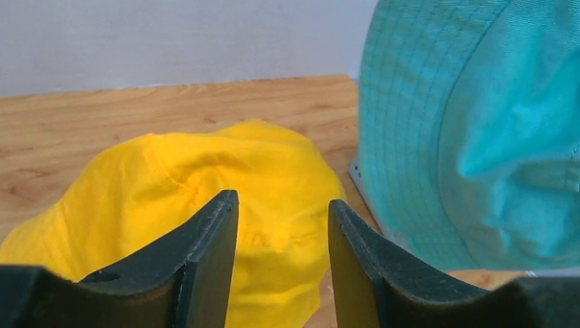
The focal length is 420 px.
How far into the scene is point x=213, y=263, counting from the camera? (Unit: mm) About 102 millimetres
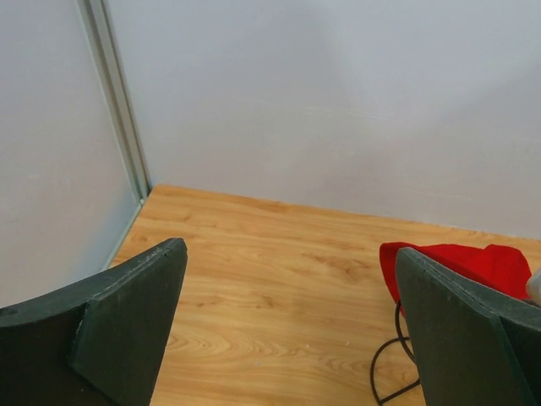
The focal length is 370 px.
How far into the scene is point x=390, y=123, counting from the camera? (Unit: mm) About 619 millimetres
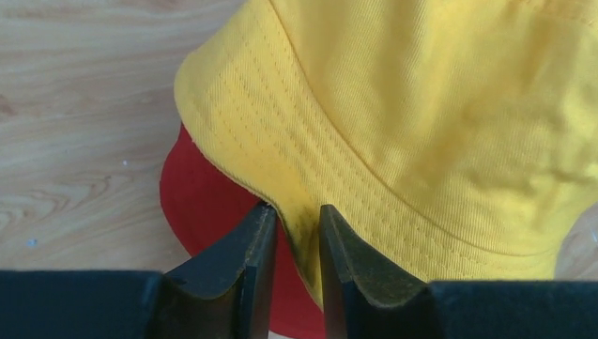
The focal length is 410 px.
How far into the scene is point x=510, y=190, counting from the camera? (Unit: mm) About 161 millimetres
